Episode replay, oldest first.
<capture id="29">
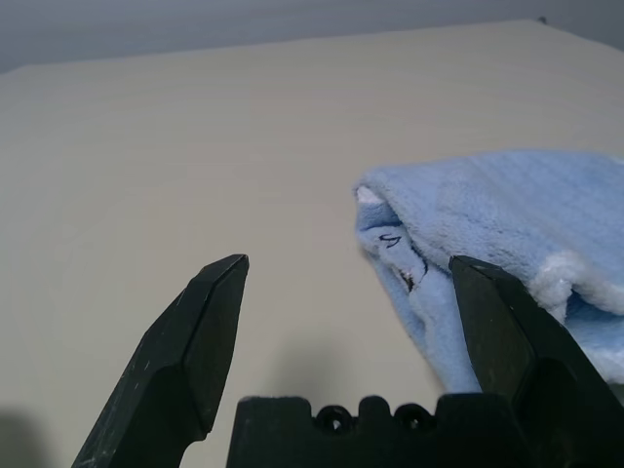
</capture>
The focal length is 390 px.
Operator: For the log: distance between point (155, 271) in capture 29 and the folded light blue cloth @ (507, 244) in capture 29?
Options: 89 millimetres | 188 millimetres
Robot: 188 millimetres
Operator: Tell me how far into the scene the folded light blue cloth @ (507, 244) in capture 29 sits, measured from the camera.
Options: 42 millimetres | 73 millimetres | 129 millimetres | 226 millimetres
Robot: 129 millimetres
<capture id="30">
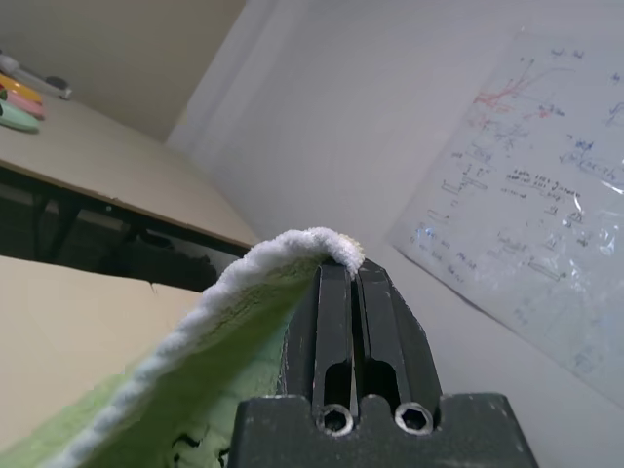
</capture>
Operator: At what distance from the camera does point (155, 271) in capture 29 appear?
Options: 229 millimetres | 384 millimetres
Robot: 229 millimetres
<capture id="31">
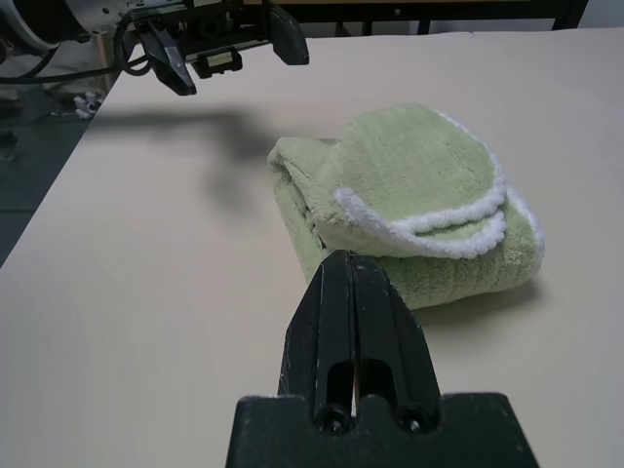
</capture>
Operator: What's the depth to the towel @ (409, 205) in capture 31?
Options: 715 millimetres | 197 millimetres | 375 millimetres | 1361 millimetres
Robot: 197 millimetres
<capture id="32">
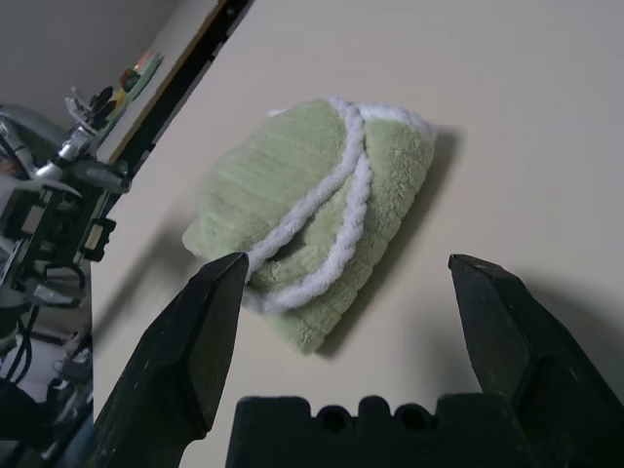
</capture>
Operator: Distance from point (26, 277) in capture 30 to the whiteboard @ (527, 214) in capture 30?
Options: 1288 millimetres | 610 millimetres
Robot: 1288 millimetres
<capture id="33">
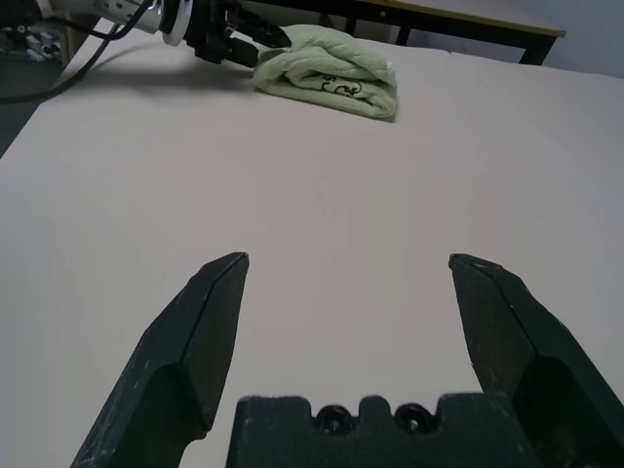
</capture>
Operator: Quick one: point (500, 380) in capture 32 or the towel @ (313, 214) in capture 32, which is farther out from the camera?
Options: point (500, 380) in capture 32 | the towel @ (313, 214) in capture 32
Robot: the towel @ (313, 214) in capture 32
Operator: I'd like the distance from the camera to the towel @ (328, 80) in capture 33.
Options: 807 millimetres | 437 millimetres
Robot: 437 millimetres
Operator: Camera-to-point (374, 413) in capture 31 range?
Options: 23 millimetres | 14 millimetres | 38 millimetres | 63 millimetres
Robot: 63 millimetres
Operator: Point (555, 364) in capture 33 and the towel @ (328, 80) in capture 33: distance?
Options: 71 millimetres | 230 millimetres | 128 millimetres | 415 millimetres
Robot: 415 millimetres
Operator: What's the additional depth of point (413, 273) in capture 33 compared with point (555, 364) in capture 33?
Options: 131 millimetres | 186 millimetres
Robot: 186 millimetres
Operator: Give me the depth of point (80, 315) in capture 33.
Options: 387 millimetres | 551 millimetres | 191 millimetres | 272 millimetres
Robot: 191 millimetres
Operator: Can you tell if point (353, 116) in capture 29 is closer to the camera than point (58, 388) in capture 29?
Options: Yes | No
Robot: No
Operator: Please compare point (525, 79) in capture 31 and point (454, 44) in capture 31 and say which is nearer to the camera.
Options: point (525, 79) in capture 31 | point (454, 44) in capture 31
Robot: point (525, 79) in capture 31
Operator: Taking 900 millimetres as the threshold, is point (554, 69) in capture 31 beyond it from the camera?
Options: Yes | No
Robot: No
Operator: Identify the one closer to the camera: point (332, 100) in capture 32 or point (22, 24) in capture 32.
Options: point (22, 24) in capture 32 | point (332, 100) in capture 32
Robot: point (332, 100) in capture 32
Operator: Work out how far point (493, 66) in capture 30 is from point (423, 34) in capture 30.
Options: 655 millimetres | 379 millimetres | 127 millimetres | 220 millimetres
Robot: 379 millimetres
